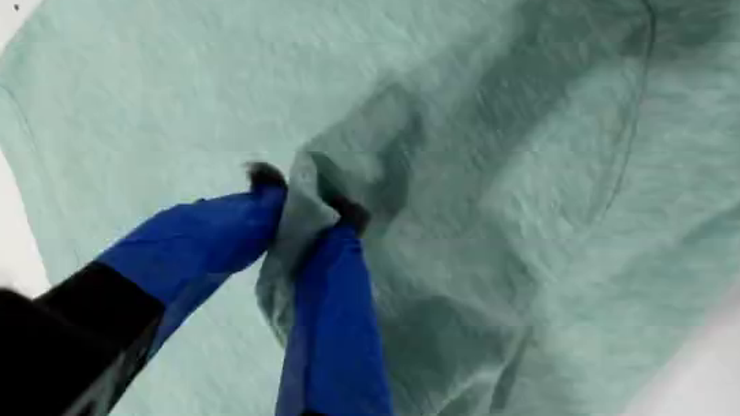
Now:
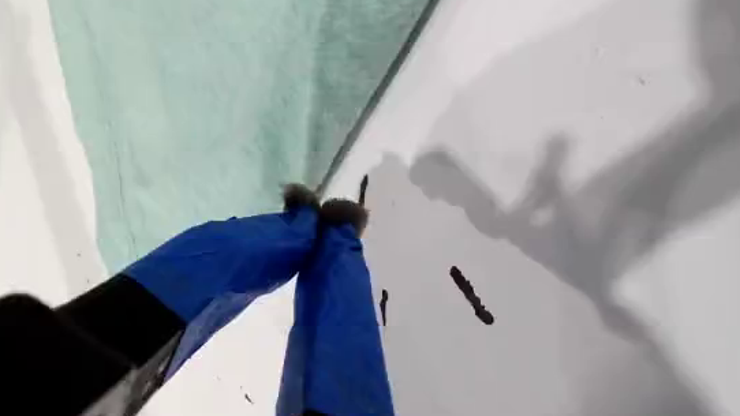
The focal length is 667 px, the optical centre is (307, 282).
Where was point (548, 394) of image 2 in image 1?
out of view
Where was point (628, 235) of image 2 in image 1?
out of view
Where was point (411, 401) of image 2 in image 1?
out of view
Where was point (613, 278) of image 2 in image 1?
out of view
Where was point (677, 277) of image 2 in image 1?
out of view
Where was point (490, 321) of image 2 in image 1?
out of view
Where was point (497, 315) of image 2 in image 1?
out of view
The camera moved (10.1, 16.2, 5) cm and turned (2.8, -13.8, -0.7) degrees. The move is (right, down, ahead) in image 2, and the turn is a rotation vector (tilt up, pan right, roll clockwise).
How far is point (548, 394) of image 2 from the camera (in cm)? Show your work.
In image 1: out of view, so can't triangulate
Depth ≈ 18.8 cm
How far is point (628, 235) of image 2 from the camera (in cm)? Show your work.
In image 1: out of view, so can't triangulate
Depth ≈ 16.9 cm
